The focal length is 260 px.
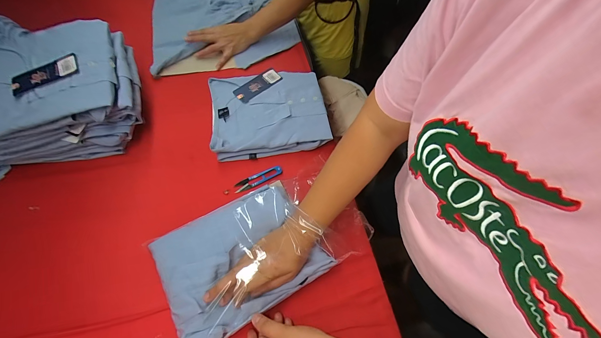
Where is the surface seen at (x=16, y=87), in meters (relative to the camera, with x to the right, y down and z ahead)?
(-0.507, -0.145, 0.464)

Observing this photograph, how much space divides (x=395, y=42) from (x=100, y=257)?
72.77 inches

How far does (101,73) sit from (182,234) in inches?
12.92

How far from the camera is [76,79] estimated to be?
1.520ft

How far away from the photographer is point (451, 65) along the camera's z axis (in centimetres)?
23.8

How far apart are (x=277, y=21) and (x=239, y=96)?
0.867 ft

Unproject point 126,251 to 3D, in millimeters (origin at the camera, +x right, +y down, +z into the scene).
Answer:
(-327, 155, 487)

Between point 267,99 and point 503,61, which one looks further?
point 267,99

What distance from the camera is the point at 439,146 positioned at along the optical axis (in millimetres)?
258

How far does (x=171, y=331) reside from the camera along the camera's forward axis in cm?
41.7

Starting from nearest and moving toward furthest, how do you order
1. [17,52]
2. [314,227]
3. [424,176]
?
[424,176], [314,227], [17,52]

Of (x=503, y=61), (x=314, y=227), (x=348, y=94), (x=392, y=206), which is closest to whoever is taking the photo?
(x=503, y=61)

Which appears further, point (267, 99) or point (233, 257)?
point (267, 99)

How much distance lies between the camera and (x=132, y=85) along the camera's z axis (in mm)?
520

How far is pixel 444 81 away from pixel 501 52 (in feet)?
0.196

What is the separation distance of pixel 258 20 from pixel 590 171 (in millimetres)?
728

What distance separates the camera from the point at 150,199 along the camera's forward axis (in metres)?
0.532

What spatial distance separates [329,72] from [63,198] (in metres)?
0.914

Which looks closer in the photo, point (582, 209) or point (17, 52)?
point (582, 209)

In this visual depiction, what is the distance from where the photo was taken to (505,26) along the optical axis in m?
0.197

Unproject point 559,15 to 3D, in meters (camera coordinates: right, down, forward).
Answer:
(0.161, -0.095, 0.161)

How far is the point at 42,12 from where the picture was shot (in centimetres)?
100.0

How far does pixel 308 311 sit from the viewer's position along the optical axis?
1.439 ft
